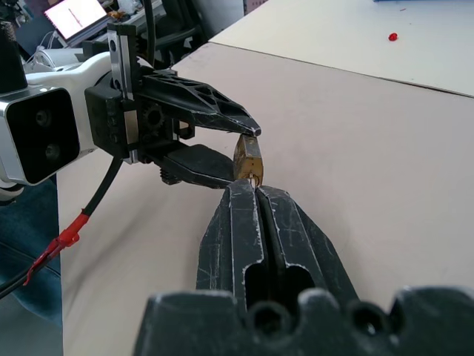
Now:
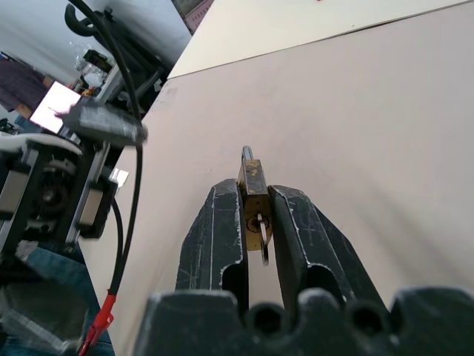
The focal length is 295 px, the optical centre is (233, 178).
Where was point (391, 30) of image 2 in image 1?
[446, 100]
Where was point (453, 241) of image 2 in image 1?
hidden
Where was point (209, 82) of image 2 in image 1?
[250, 65]
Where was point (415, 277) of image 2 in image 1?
hidden
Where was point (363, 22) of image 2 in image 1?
[423, 80]
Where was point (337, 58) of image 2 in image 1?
[386, 102]
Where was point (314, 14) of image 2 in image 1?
[379, 50]
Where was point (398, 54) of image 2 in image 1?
[445, 124]
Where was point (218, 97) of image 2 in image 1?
[254, 83]
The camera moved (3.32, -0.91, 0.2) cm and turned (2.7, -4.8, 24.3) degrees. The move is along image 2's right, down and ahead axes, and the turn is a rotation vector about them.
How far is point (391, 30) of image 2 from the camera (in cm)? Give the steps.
Same point in image 1: (446, 100)
Lens distortion: small
Corrected for the turn = (446, 100) rotated by (-2.7, 4.8, -24.3) degrees = (429, 21)
Shift in x = 429 - 391 = 38 px
Pixels from centre = 429 - 233 = 196 px
Depth = (focal length * move right - pixels from centre * move ahead) / shift = (295 * 3.32 - 196 * 0.2) / 38 = (979.4 - 39.2) / 38 = 940.2 / 38 = 24.7 cm
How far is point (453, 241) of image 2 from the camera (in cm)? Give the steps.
Same point in image 1: hidden, so can't triangulate
Depth by eye: about 14.3 cm
